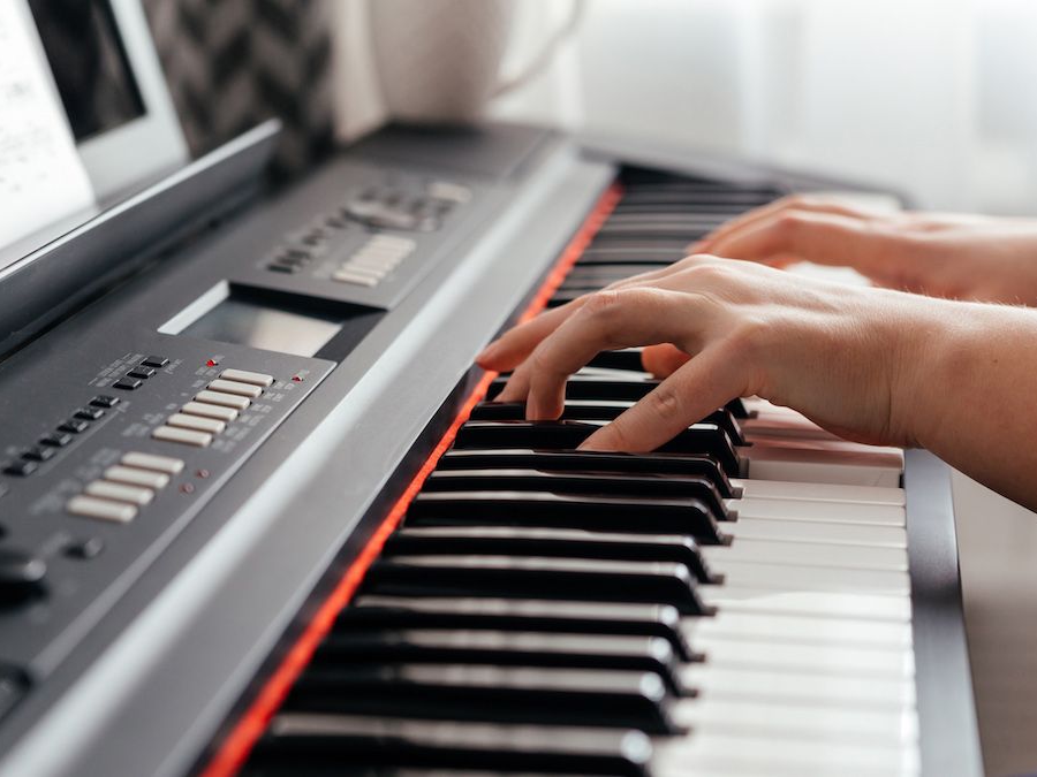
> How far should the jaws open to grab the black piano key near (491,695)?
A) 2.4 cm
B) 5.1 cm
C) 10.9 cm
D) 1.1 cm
D
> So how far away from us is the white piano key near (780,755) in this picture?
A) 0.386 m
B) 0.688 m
A
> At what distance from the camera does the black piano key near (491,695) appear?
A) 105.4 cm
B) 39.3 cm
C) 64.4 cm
B
